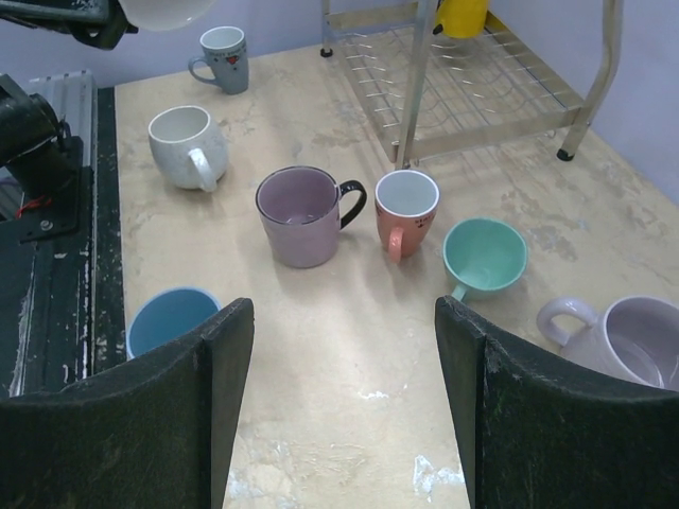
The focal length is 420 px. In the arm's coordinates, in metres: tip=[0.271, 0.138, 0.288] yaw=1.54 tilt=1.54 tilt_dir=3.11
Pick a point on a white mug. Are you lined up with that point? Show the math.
White mug: at (189, 151)
Spot straight below the gripper: (353, 465)
Error right in the picture ≈ -0.199 m
Error up in the picture ≈ 0.338 m
Picture right, in the arm's axes = (cos(yaw), sin(yaw)) = (cos(1.54), sin(1.54)) = (0.031, 1.000)
Picture up, in the arm's axes = (-sin(yaw), cos(yaw)) = (-1.000, 0.031)
Move = error right × picture right + error up × picture up = -0.199 × (0.031, 1.000) + 0.338 × (-1.000, 0.031) = (-0.344, -0.189) m
New position = tip + move = (0.271, 0.138) + (-0.344, -0.189) = (-0.073, -0.051) m
Length of the move = √((-0.344)² + (-0.189)²) = 0.393 m
Lined up (within 0.02 m)? 0.393 ≥ 0.02, so no
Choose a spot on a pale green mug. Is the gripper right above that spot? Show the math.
Pale green mug: at (484, 249)
Spot straight below the gripper: (353, 465)
Error right in the picture ≈ 0.150 m
Error up in the picture ≈ 0.216 m
Picture right, in the arm's axes = (cos(yaw), sin(yaw)) = (cos(1.54), sin(1.54)) = (0.031, 1.000)
Picture up, in the arm's axes = (-sin(yaw), cos(yaw)) = (-1.000, 0.031)
Move = error right × picture right + error up × picture up = 0.150 × (0.031, 1.000) + 0.216 × (-1.000, 0.031) = (-0.211, 0.157) m
New position = tip + move = (0.271, 0.138) + (-0.211, 0.157) = (0.060, 0.295) m
Length of the move = √((-0.211)² + 0.157²) = 0.263 m
Lined up (within 0.02 m)? 0.263 ≥ 0.02, so no
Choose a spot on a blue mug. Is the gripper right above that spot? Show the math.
Blue mug: at (177, 310)
Spot straight below the gripper: (353, 465)
Error right in the picture ≈ -0.155 m
Error up in the picture ≈ 0.111 m
Picture right, in the arm's axes = (cos(yaw), sin(yaw)) = (cos(1.54), sin(1.54)) = (0.031, 1.000)
Picture up, in the arm's axes = (-sin(yaw), cos(yaw)) = (-1.000, 0.031)
Move = error right × picture right + error up × picture up = -0.155 × (0.031, 1.000) + 0.111 × (-1.000, 0.031) = (-0.116, -0.152) m
New position = tip + move = (0.271, 0.138) + (-0.116, -0.152) = (0.155, -0.014) m
Length of the move = √((-0.116)² + (-0.152)²) = 0.191 m
Lined up (within 0.02 m)? 0.191 ≥ 0.02, so no
